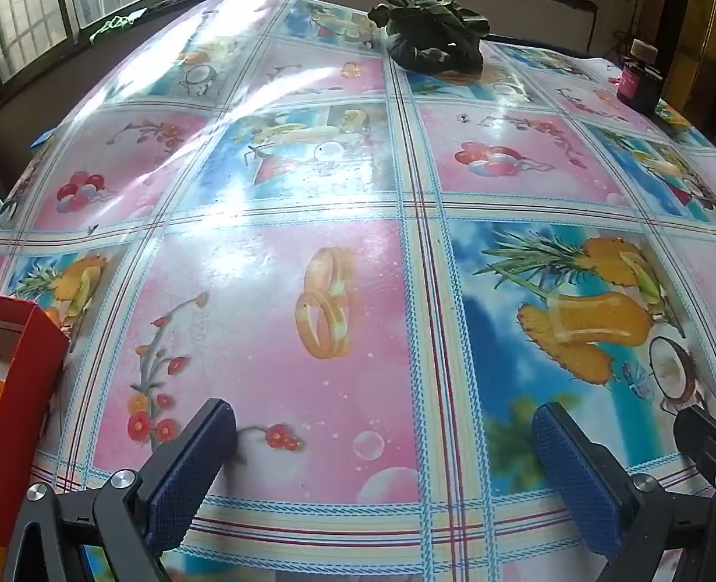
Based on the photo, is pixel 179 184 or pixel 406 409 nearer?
pixel 406 409

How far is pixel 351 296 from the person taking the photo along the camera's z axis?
0.143 metres

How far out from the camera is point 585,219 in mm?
168

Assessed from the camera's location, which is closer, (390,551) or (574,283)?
(390,551)

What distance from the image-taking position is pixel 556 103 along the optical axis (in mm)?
273

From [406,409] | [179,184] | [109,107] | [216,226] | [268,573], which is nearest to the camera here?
[268,573]

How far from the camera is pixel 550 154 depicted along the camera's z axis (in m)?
0.210

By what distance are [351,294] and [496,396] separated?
0.223 ft

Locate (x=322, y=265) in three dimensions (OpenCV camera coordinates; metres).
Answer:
(-0.015, -0.011, 0.154)

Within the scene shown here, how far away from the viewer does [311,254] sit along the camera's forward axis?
0.159m

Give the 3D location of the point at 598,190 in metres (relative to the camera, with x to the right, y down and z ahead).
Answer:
(0.151, -0.067, 0.185)

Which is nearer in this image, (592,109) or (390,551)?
(390,551)

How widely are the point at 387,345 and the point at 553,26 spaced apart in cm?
142.0

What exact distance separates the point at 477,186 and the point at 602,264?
0.080m

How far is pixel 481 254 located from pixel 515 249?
0.061ft

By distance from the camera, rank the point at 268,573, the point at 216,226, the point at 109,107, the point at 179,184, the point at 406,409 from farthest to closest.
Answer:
the point at 109,107, the point at 179,184, the point at 216,226, the point at 406,409, the point at 268,573

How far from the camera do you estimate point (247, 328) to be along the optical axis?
136 millimetres

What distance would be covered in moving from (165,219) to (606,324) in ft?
0.772

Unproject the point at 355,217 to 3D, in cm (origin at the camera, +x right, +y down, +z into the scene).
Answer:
(-0.1, -3.5, 17.1)

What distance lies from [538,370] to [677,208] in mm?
198

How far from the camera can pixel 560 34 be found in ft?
2.987

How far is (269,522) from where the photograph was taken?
0.301 ft

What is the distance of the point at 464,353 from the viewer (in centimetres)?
12.5
